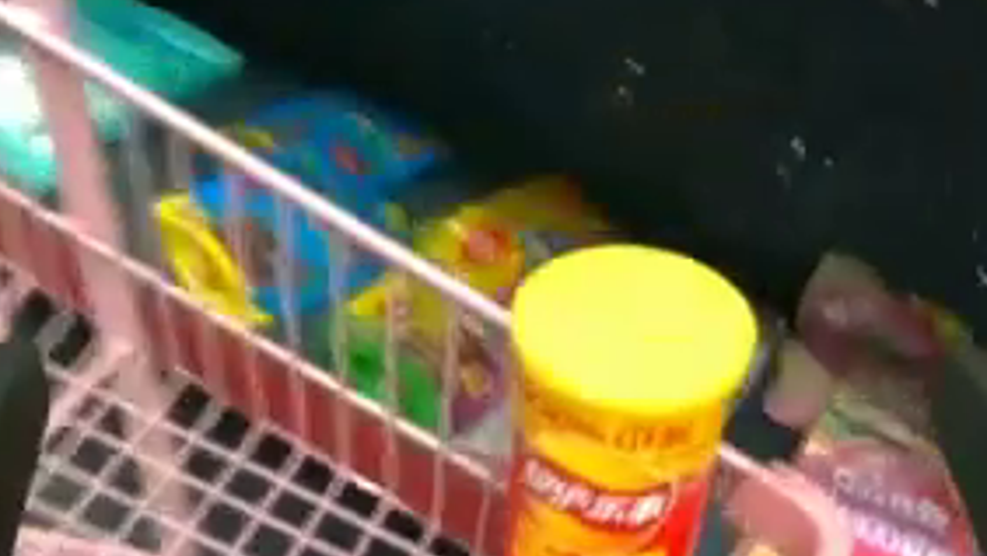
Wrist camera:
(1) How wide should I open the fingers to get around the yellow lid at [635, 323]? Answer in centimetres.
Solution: Somewhere near 7 centimetres.
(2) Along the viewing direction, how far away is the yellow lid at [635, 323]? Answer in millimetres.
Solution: Looks like 331 millimetres.
